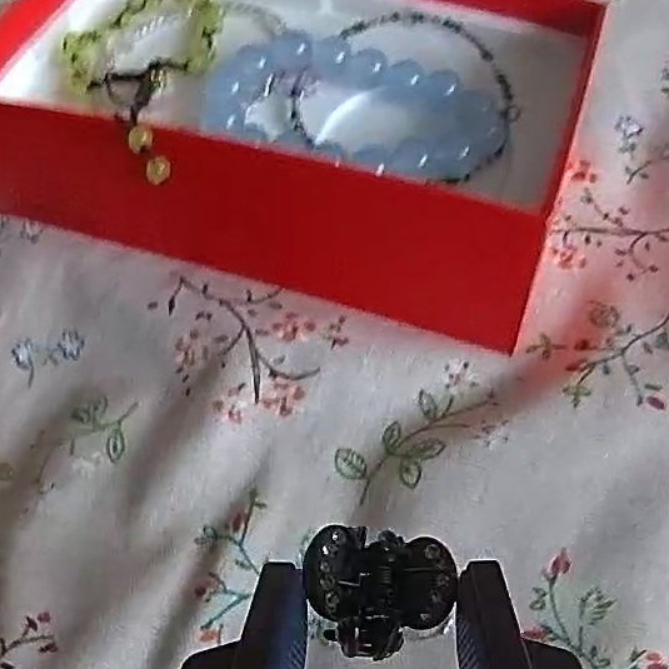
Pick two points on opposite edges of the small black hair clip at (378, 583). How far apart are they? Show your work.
Real size ~ 2.3 cm
Endpoints: (372, 659), (383, 530)
Size in pixels = sqrt((383 - 372)**2 + (659 - 530)**2) = 129 px
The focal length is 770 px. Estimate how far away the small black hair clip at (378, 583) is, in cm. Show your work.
Depth = focal length * real size / size in pixels = 770 * 2.3 / 129 = 13.7 cm
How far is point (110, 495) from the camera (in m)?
0.191
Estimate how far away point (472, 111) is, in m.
0.199
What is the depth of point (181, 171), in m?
0.186
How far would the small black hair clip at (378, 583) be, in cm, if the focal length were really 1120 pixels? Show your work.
Depth = focal length * real size / size in pixels = 1120 * 2.3 / 129 = 20.0 cm
